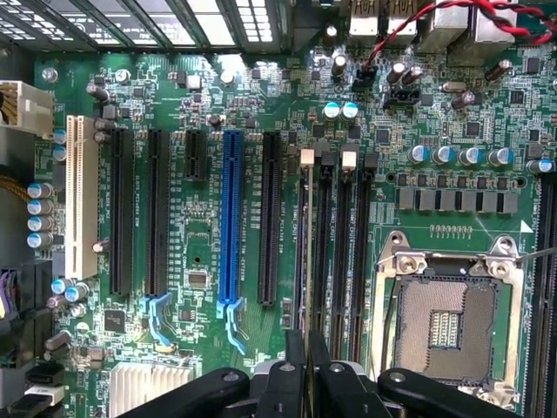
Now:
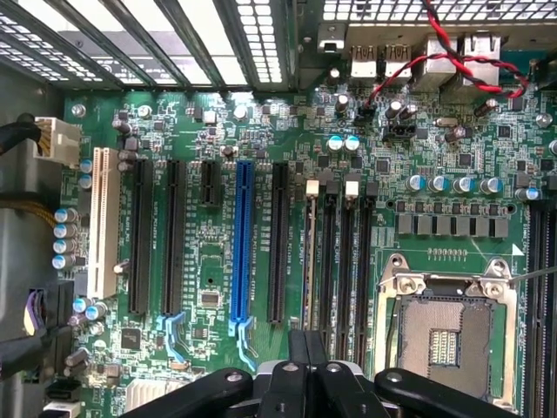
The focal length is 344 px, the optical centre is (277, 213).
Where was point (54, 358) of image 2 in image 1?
[33, 341]
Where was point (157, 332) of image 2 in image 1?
[143, 314]
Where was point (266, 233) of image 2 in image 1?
[257, 209]
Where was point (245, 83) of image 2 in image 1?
[233, 43]
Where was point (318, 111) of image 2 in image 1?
[313, 76]
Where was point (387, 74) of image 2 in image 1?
[390, 31]
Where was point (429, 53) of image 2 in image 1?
[438, 3]
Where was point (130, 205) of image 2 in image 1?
[110, 179]
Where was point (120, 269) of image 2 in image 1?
[100, 248]
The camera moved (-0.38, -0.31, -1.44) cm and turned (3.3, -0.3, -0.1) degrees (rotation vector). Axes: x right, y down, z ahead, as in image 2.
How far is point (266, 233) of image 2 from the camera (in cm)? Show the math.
Same point in image 1: (257, 209)
Lens distortion: small
Corrected for the turn = (257, 209) rotated by (-3.3, 0.3, 0.1) degrees = (259, 229)
Parallax in x = 259 - 266 = -7 px, too small to triangulate
Depth ≈ 20.1 cm
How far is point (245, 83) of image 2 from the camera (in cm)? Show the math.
Same point in image 1: (233, 43)
Lens distortion: small
Corrected for the turn = (233, 43) rotated by (-3.3, 0.3, 0.1) degrees = (236, 67)
Parallax in y = 67 - 83 = -16 px
Pixels from centre = 67 - 213 = -146 px
Depth = (focal length * move down - pixels from centre * move ahead) / parallax = (344 * (-0.31) - (-146) * (-1.44)) / (-16) = (-106.64 - 210.24) / (-16) = -316.88 / (-16) = 19.8 cm
